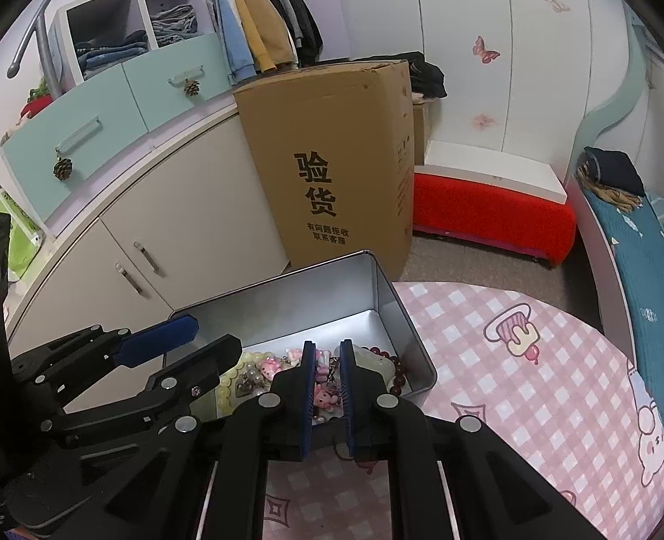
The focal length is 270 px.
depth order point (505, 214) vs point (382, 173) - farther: point (505, 214)
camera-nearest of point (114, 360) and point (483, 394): point (114, 360)
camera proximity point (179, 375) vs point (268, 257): point (179, 375)
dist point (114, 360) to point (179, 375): 2 inches
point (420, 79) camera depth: 31 inches
